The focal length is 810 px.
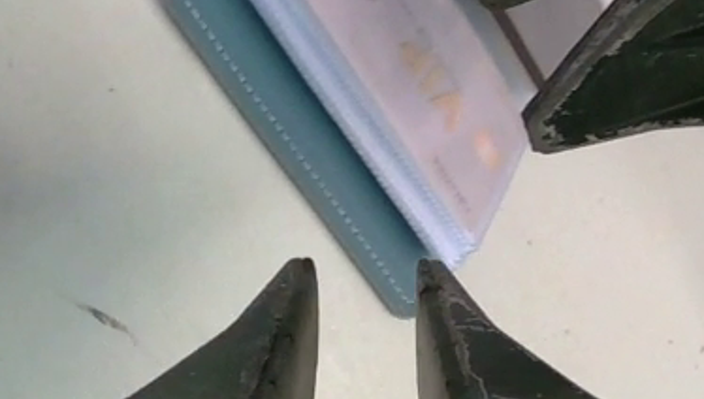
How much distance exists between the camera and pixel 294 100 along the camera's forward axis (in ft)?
0.647

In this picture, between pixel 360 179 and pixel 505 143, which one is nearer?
pixel 360 179

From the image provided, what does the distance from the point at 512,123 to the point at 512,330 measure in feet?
0.207

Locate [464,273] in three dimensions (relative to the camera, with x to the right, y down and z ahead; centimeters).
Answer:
(3.3, 2.2, 23.7)

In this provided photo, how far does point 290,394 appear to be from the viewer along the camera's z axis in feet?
0.339

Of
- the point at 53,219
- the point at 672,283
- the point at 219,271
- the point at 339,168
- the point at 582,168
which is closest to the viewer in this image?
the point at 53,219

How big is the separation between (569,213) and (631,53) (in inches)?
4.35

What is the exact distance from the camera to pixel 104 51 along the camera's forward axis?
17.2 centimetres

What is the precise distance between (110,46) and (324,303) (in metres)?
0.079

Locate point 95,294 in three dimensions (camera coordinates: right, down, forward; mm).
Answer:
(-52, 19, 164)

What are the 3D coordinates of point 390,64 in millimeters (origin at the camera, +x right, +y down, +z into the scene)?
(10, -35, 211)

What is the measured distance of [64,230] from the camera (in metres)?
0.162

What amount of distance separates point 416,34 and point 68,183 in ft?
0.334

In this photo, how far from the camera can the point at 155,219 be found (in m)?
0.175

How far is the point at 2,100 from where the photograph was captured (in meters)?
0.158

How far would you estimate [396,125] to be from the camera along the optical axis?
0.208 metres

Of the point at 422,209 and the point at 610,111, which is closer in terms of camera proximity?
the point at 610,111

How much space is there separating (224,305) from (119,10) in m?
0.069

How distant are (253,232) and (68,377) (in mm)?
52

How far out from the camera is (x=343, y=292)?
0.677ft

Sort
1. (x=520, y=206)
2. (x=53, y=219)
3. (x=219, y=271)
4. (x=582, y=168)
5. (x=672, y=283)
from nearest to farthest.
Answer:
(x=53, y=219)
(x=219, y=271)
(x=520, y=206)
(x=582, y=168)
(x=672, y=283)

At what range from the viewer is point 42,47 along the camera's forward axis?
16.4 cm
